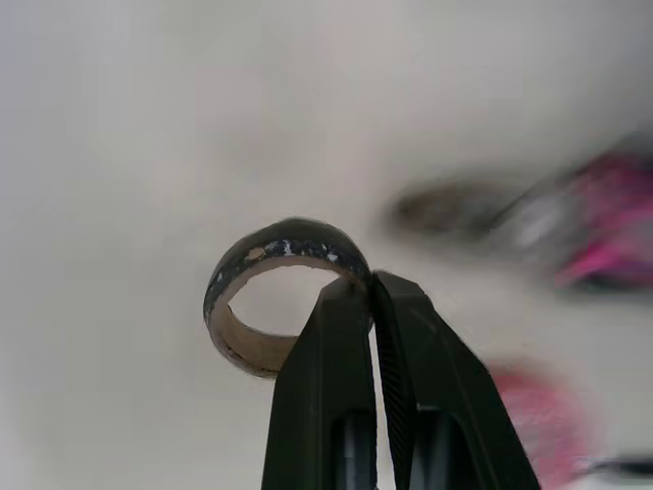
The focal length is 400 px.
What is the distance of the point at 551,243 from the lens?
11.6 centimetres

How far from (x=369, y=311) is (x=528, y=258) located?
0.06 m

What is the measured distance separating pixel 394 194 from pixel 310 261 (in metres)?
0.04

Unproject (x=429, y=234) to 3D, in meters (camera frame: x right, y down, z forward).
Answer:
(0.029, -0.004, 0.119)

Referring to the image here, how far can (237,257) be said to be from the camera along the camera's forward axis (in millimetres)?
82

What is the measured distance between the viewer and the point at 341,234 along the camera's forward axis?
0.10 m

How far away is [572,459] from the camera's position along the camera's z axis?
0.477 ft

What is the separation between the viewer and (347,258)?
0.09 m

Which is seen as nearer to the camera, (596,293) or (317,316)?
(317,316)

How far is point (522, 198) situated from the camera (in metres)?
0.11

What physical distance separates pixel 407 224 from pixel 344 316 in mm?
53

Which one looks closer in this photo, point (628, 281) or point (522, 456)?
point (522, 456)

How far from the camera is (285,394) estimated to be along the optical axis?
63 millimetres

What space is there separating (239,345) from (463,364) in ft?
0.16

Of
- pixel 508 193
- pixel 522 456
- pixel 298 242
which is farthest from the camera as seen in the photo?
pixel 508 193

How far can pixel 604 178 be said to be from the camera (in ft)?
0.35

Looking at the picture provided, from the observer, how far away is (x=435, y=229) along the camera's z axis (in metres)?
0.12

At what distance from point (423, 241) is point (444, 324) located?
4.8cm

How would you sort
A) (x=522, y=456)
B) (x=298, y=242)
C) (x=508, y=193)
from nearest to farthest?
(x=522, y=456) < (x=298, y=242) < (x=508, y=193)

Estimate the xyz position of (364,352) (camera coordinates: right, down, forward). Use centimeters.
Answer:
(0.6, 1.8, 6.7)

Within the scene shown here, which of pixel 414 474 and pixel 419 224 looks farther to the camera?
pixel 419 224

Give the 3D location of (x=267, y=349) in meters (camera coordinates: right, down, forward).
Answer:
(-0.014, 0.024, 0.094)

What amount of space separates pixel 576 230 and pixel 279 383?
0.316 feet
